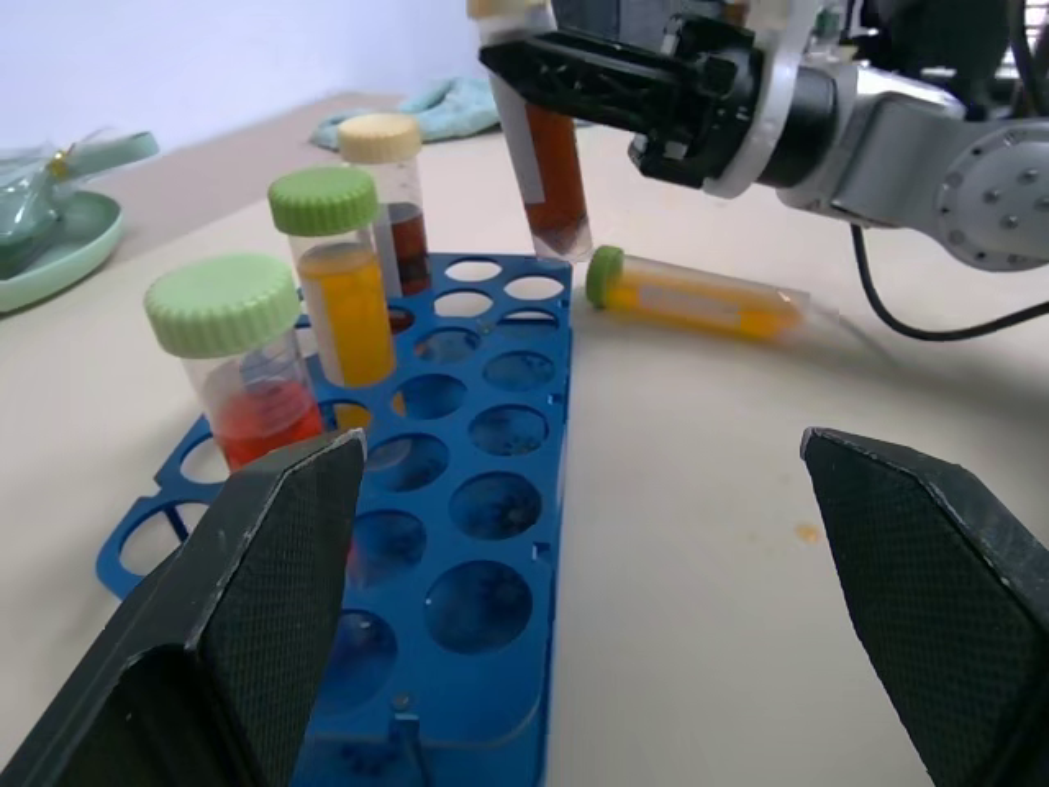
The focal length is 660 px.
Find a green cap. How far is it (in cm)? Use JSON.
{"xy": [605, 276], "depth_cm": 35.0}
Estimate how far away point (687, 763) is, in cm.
16.7
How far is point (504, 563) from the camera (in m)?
0.175
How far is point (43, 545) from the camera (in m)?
0.240
